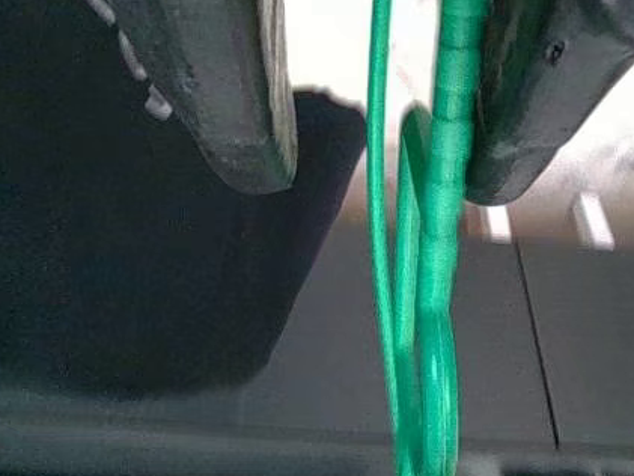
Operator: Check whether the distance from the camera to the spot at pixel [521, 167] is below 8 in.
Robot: yes
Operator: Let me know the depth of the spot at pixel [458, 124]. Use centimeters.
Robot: Its depth is about 7.8 cm.
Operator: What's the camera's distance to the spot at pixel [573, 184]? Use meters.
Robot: Close to 1.091 m.
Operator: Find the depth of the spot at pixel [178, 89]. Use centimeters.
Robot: It's roughly 6.9 cm from the lens.
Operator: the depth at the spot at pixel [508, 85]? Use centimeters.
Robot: That's 7.0 cm.
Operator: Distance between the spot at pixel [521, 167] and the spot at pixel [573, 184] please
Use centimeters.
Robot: approx 111.1 cm
